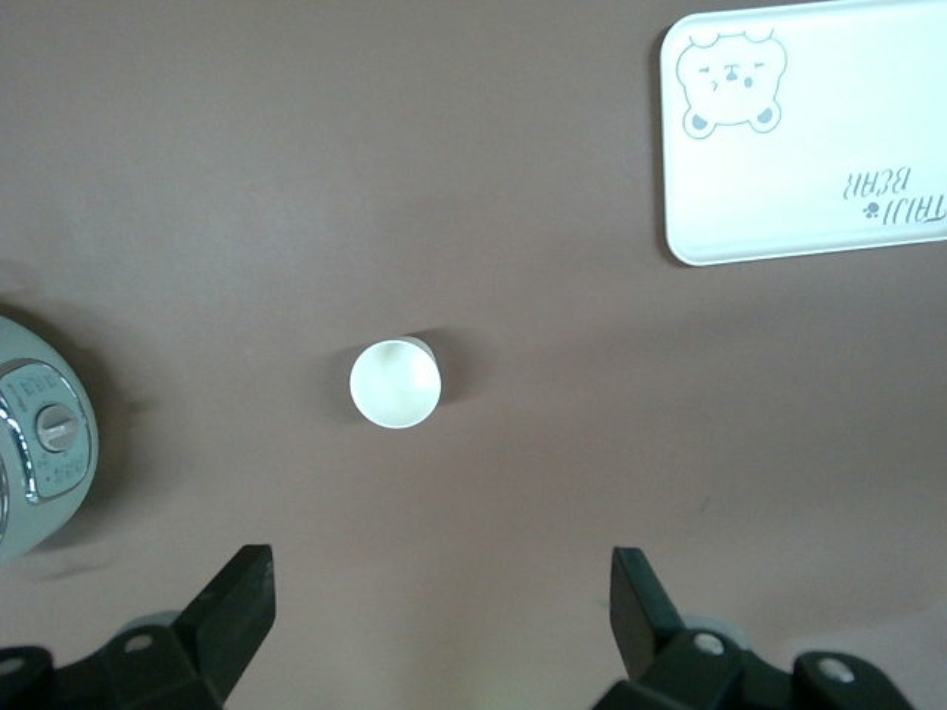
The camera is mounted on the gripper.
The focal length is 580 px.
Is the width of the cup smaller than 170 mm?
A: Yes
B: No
A

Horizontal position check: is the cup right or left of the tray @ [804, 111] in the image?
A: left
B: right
A

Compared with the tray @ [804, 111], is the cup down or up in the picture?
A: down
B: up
A

